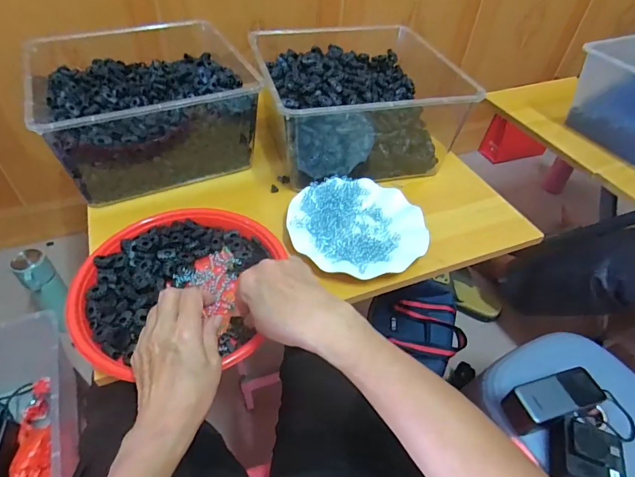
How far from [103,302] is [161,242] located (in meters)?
0.10

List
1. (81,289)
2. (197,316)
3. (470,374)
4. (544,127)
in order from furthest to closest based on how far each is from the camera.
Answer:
(470,374) → (544,127) → (81,289) → (197,316)

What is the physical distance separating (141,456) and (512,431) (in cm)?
50.9

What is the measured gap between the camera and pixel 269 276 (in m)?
0.36

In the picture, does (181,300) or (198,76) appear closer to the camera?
(181,300)

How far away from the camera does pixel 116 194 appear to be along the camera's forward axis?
575 millimetres

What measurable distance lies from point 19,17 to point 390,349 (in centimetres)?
106.4

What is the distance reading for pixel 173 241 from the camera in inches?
19.96

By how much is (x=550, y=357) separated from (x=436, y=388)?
17.08 inches

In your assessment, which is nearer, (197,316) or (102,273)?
(197,316)

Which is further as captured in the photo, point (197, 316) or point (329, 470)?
point (329, 470)

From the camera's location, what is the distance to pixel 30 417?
0.62 m

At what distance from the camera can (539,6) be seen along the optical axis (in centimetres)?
136.1

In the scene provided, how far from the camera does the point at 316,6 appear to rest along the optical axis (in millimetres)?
1027

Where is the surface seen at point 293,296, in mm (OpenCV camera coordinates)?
(-21, 50, 346)

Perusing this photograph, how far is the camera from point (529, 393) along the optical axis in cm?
56.8

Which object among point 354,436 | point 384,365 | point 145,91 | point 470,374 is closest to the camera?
point 384,365

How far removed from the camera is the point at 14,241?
1177 mm

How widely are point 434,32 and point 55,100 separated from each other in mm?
1037

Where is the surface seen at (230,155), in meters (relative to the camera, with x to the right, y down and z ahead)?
(-0.136, -0.129, 0.621)

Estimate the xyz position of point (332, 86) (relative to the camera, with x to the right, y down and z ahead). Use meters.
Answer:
(0.023, -0.239, 0.636)

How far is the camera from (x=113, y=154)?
529 mm

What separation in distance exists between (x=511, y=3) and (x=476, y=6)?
289mm
